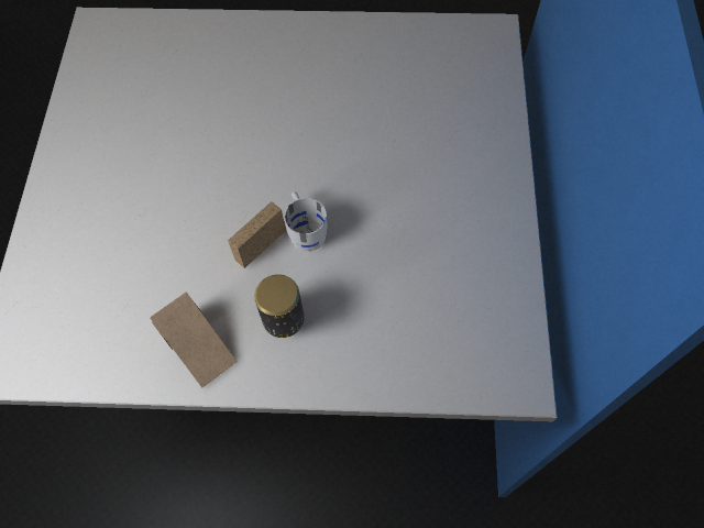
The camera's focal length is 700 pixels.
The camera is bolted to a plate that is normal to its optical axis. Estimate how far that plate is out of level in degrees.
26 deg
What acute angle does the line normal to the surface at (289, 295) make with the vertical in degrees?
1 deg
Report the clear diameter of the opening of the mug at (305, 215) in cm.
7.2 centimetres
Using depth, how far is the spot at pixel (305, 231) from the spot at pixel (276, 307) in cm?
22.7 centimetres
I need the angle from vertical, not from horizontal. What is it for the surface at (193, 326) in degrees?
56 deg
